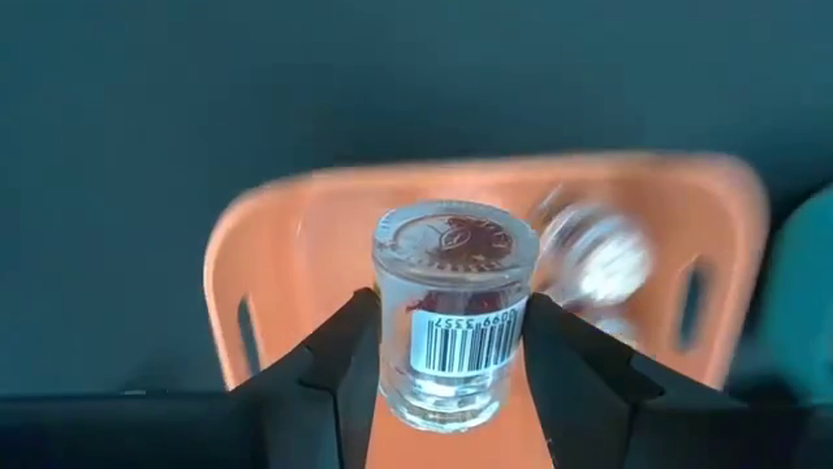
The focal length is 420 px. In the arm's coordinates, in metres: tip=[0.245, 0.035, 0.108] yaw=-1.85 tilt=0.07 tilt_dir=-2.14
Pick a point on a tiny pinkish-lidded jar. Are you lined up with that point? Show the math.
Tiny pinkish-lidded jar: at (453, 325)
Spot straight below the gripper: (458, 307)
Error right in the image: about -0.005 m
Error up in the image: about 0.009 m, after correcting for the viewing angle (in raw pixels, the point is below the landing spot)
Image right, in the arm's axes = (cos(yaw), sin(yaw)) = (cos(-1.85), sin(-1.85)) = (-0.276, -0.961)
Image up, in the arm's axes = (-sin(yaw), cos(yaw)) = (0.961, -0.276)
Move = error right * image right + error up * image up = -0.005 * (-0.276, -0.961) + 0.009 * (0.961, -0.276) = (0.010, 0.002) m
New position = tip + move = (0.245, 0.035) + (0.010, 0.002) = (0.255, 0.037) m
Distance to move = sqrt(0.010^2 + 0.002^2) = 0.010 m
Lined up (within 0.02 m)? 0.010 < 0.02, so yes
